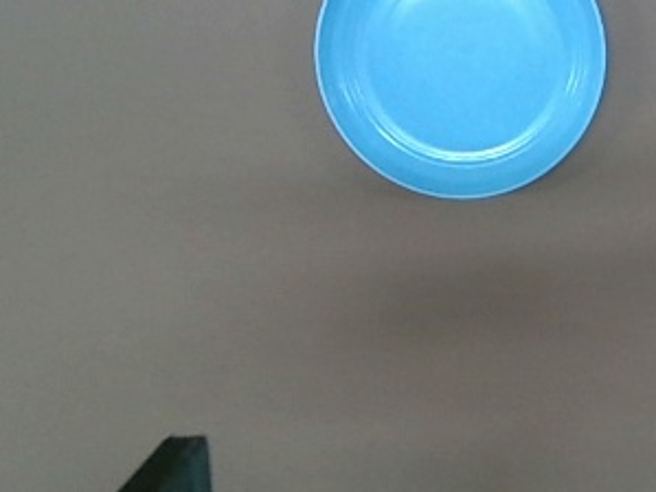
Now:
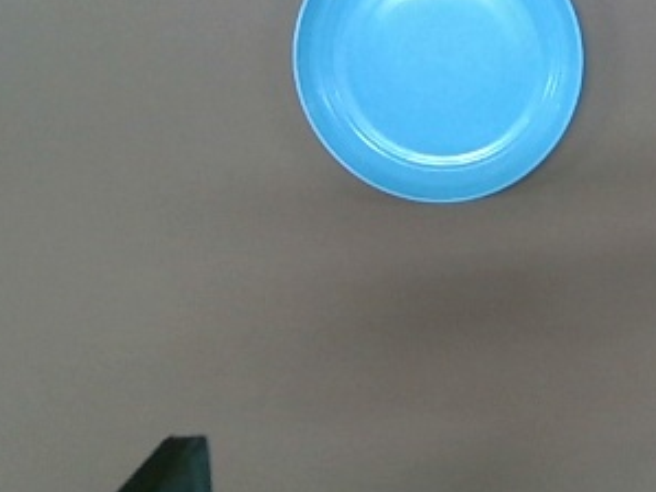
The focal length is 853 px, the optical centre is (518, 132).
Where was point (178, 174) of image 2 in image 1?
[195, 164]
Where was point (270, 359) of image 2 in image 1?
[283, 351]
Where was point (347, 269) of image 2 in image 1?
[363, 263]
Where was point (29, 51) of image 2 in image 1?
[48, 37]
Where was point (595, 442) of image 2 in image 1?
[606, 441]
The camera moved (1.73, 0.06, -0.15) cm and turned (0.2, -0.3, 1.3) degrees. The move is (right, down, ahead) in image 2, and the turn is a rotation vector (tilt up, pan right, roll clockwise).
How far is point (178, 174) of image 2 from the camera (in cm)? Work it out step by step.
In image 1: (195, 164)
Lens distortion: small
Without the rotation = (195, 164) rotated by (-0.2, 0.3, -1.3) degrees = (201, 174)
Shift in x = 201 - 178 = 23 px
Pixels from centre = 201 - 518 = -317 px
Depth = (focal length * move right - pixels from centre * move ahead) / shift = (853 * 1.73 - (-317) * (-0.15)) / 23 = (1475.69 - 47.55) / 23 = 1428.14 / 23 = 62.1 cm
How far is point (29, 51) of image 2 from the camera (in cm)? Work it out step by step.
In image 1: (48, 37)
Lens distortion: small
Without the rotation = (48, 37) rotated by (-0.2, 0.3, -1.3) degrees = (52, 51)
Shift in x = 52 - 29 = 23 px
Pixels from centre = 52 - 518 = -466 px
Depth = (focal length * move right - pixels from centre * move ahead) / shift = (853 * 1.73 - (-466) * (-0.15)) / 23 = (1475.69 - 69.9) / 23 = 1405.79 / 23 = 61.1 cm
